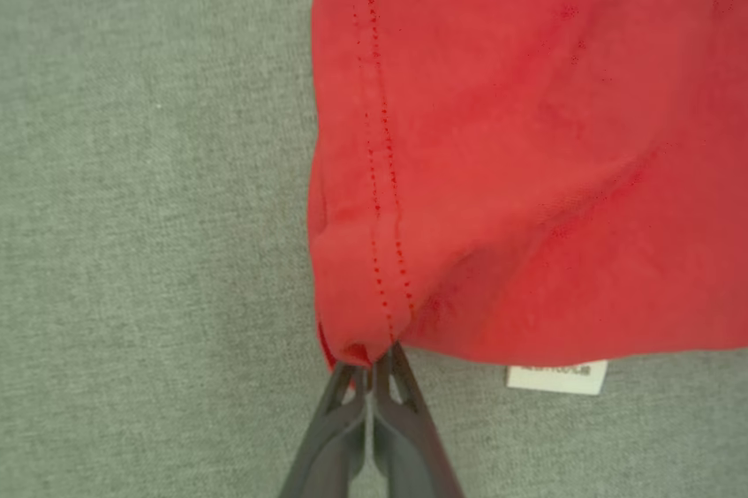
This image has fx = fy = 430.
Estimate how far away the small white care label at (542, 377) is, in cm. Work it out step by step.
Physical size ≈ 2.6 cm
Edge pixels: (504, 377), (604, 377)
Size in pixels = 604 - 504 = 100 px
Distance = focal length * physical size / size in pixels = 430 * 2.6 / 100 = 11.2 cm
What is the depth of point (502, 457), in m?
0.113
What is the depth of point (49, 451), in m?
0.114
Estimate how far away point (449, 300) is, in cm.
10.7
